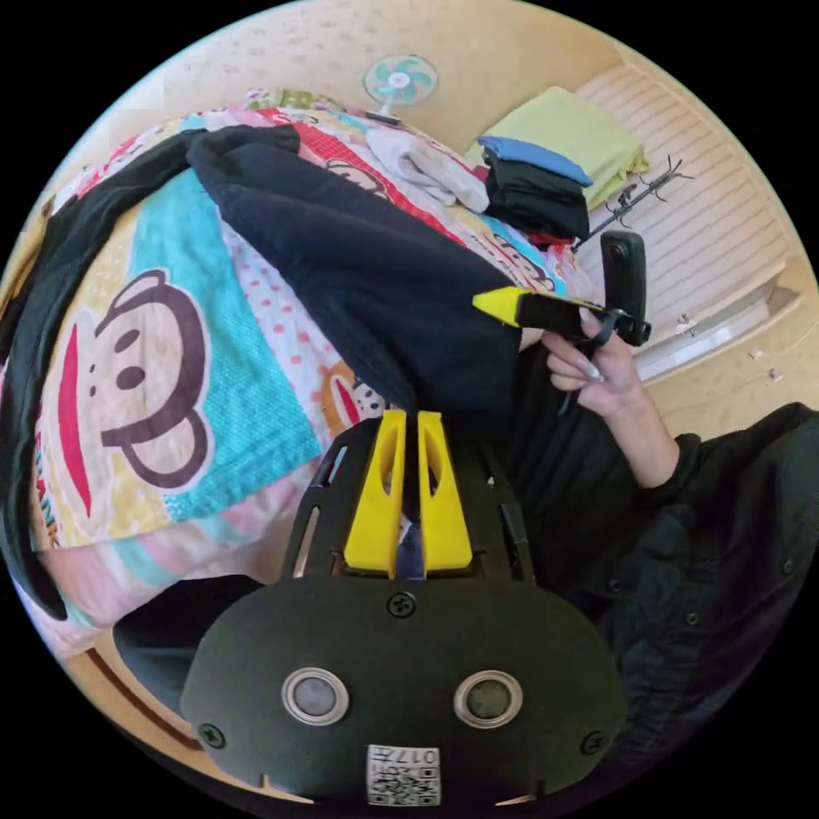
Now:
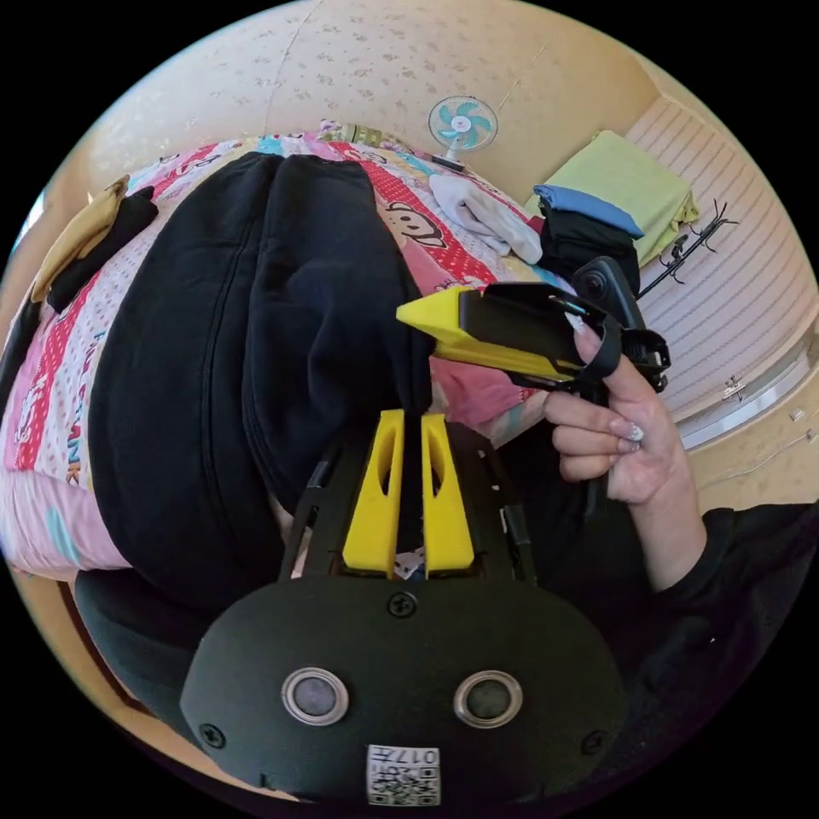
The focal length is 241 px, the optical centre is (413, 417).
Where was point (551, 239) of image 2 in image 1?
[497, 187]
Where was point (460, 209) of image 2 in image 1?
[402, 162]
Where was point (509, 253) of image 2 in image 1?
[455, 203]
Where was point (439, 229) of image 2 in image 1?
[381, 182]
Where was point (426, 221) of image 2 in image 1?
[367, 176]
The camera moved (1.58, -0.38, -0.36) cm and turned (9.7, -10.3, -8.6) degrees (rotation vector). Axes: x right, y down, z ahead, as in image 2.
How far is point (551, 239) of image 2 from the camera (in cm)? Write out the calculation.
Match in image 1: (497, 187)
Lens distortion: too large to triangulate
Depth by eye ≈ 46.1 cm
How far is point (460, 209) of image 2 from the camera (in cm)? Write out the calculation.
Match in image 1: (402, 162)
Lens distortion: too large to triangulate
Depth by eye ≈ 41.0 cm
